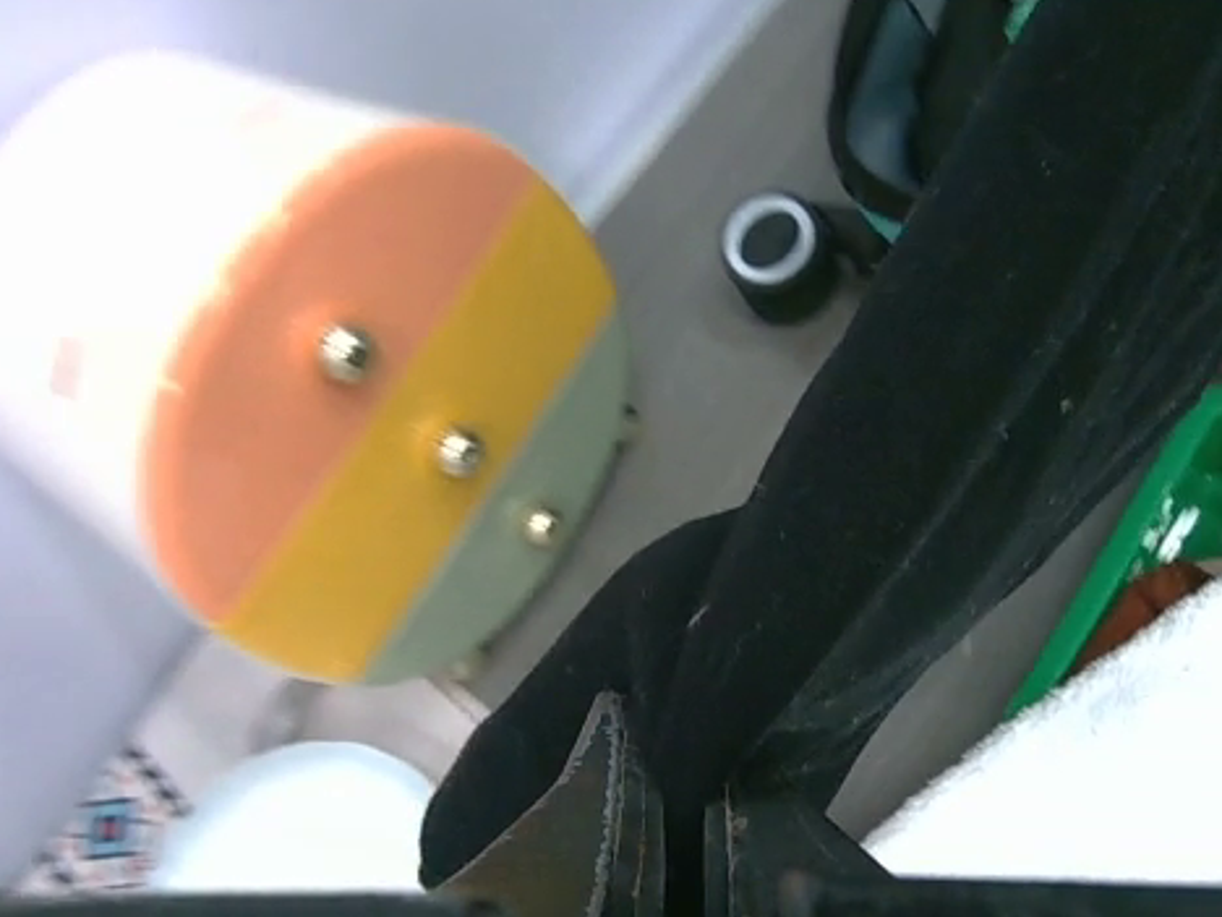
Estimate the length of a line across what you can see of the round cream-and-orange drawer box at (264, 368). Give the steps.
Real span ≈ 20.7 cm
Opposite edges: (117, 542), (469, 129)
Span in the image = √((469 - 117)² + (542 - 129)²) = 543 px
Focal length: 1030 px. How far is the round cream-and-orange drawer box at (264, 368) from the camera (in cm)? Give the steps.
Depth = focal length · real span / span in the image = 1030 · 20.7 / 543 = 39.3 cm
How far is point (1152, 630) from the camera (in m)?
0.389
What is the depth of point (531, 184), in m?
0.412
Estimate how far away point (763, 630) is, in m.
0.118
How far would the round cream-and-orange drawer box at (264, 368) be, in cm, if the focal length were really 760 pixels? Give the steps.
Depth = focal length · real span / span in the image = 760 · 20.7 / 543 = 29.0 cm
